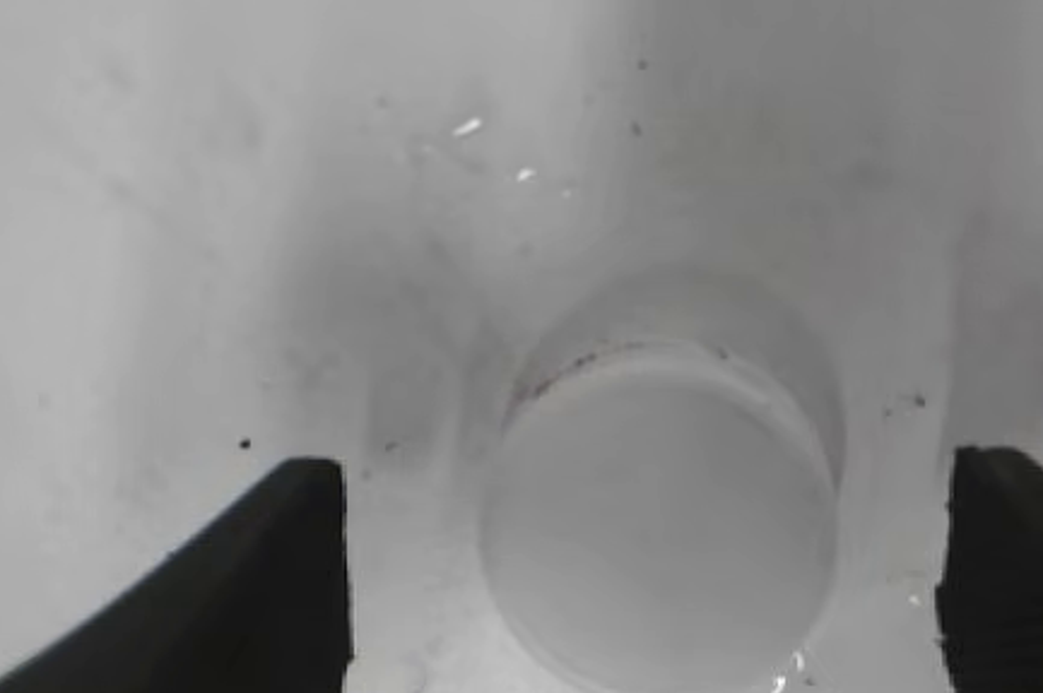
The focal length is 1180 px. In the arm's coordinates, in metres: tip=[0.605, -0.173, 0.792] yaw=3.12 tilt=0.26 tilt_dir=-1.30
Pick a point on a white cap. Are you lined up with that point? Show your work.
White cap: at (656, 520)
Where the gripper would land: (656, 495)
Offset right in the image ~ 0.000 m
Offset up in the image ~ -0.003 m
Image right, in the arm's axes = (cos(yaw), sin(yaw)) = (cos(3.12), sin(3.12)) = (-1.000, 0.022)
Image up, in the arm's axes = (-sin(yaw), cos(yaw)) = (-0.022, -1.000)
Move = offset right * image right + offset up * image up = 0.000 * (-1.000, 0.022) + (-0.003) * (-0.022, -1.000) = (0.000, 0.003) m
New position = tip + move = (0.605, -0.173) + (0.000, 0.003) = (0.605, -0.170) m
Distance to move = sqrt(0.000**2 + 0.003**2) = 0.003 m
Lined up (within 0.02 m)? 0.003 < 0.02, so yes
